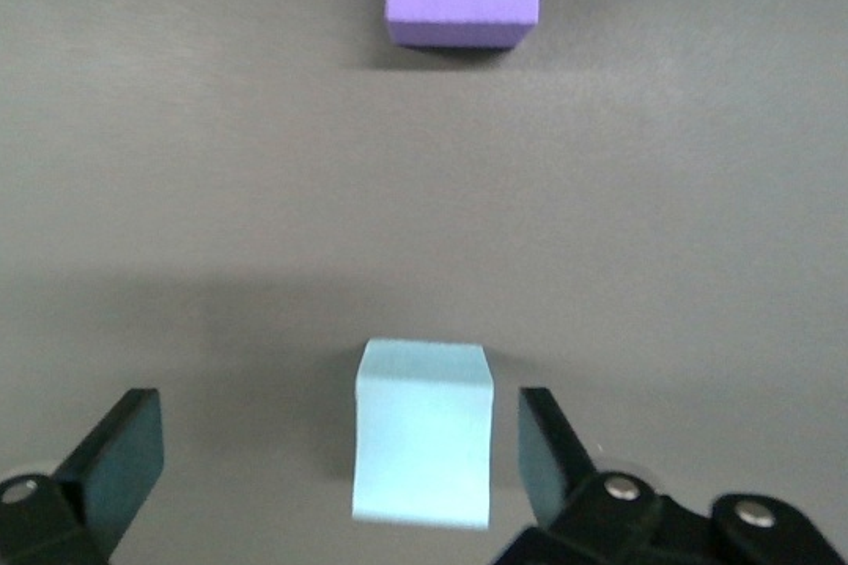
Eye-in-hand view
- Estimate the actual length of the light blue block at x=424, y=392.
(a) 1.9 in (b) 3.2 in
- b
- Report the depth value at the light blue block at x=424, y=392.
(a) 10.0 in (b) 83.8 in (c) 41.2 in (d) 20.3 in
- a
- Would a 3.4 in slot accommodate the light blue block at x=424, y=392 widthwise?
(a) Yes (b) No
- a
